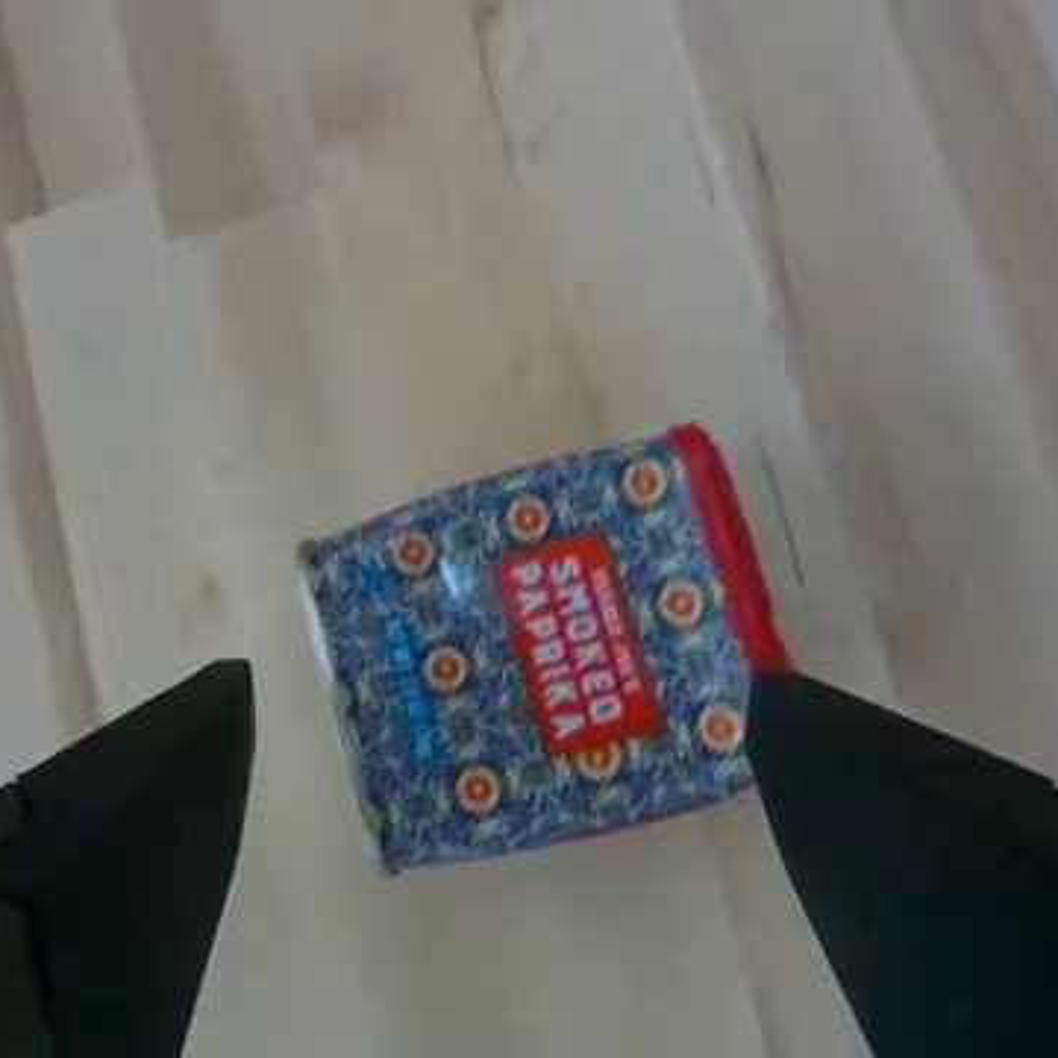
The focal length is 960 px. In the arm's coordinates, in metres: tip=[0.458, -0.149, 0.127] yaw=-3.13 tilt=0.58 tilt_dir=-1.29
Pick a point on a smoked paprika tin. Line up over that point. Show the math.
Smoked paprika tin: at (542, 612)
Going straight down, the gripper lands at: (537, 716)
Offset right in the picture ≈ 0.001 m
Offset up in the picture ≈ 0.019 m
Picture right, in the arm's axes = (cos(yaw), sin(yaw)) = (cos(-3.13), sin(-3.13)) = (-1.000, -0.012)
Picture up, in the arm's axes = (-sin(yaw), cos(yaw)) = (0.012, -1.000)
Move = offset right × picture right + offset up × picture up = 0.001 × (-1.000, -0.012) + 0.019 × (0.012, -1.000) = (-0.001, -0.019) m
Goal = tip + move = (0.458, -0.149) + (-0.001, -0.019) = (0.457, -0.168) m
Length of the move = √((-0.001)² + (-0.019)²) = 0.019 m
Lined up before moving (within 0.02 m)? 0.019 < 0.02, so yes
